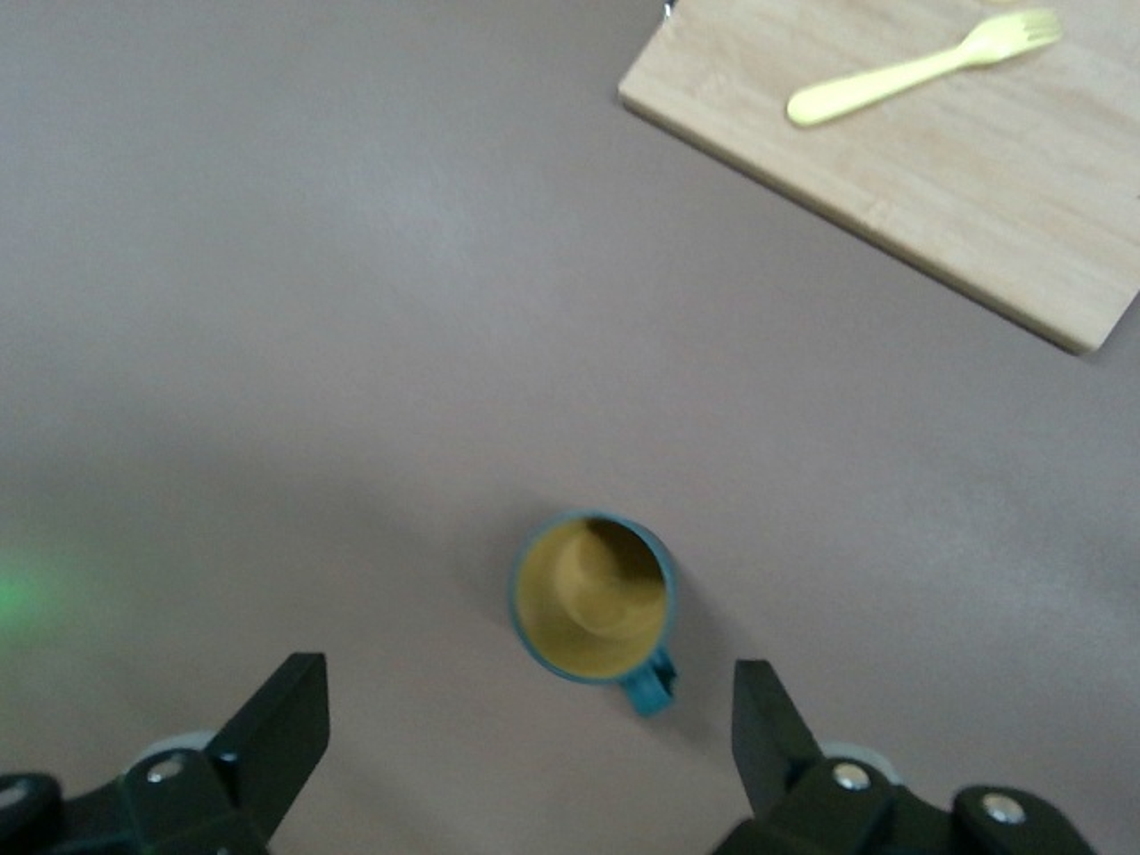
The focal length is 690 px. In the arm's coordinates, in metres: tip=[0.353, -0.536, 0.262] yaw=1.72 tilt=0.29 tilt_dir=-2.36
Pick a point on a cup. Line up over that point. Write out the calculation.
Cup: at (592, 579)
Going straight down, the gripper lands at: (638, 596)
Error right in the picture ≈ -0.028 m
Error up in the picture ≈ 0.011 m
Picture right, in the arm's axes = (cos(yaw), sin(yaw)) = (cos(1.72), sin(1.72)) = (-0.149, 0.989)
Picture up, in the arm's axes = (-sin(yaw), cos(yaw)) = (-0.989, -0.149)
Move = error right × picture right + error up × picture up = -0.028 × (-0.149, 0.989) + 0.011 × (-0.989, -0.149) = (-0.007, -0.029) m
Target = tip + move = (0.353, -0.536) + (-0.007, -0.029) = (0.346, -0.565) m
Length of the move = √((-0.007)² + (-0.029)²) = 0.030 m
Lined up before moving (within 0.02 m)? 0.030 ≥ 0.02, so no
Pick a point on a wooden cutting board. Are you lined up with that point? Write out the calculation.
Wooden cutting board: at (994, 177)
Going straight down, the gripper lands at: (638, 596)
Error right in the picture ≈ 0.220 m
Error up in the picture ≈ 0.242 m
Picture right, in the arm's axes = (cos(yaw), sin(yaw)) = (cos(1.72), sin(1.72)) = (-0.149, 0.989)
Picture up, in the arm's axes = (-sin(yaw), cos(yaw)) = (-0.989, -0.149)
Move = error right × picture right + error up × picture up = 0.220 × (-0.149, 0.989) + 0.242 × (-0.989, -0.149) = (-0.272, 0.182) m
Target = tip + move = (0.353, -0.536) + (-0.272, 0.182) = (0.081, -0.354) m
Length of the move = √((-0.272)² + 0.182²) = 0.327 m
Lined up (within 0.02 m)? 0.327 ≥ 0.02, so no
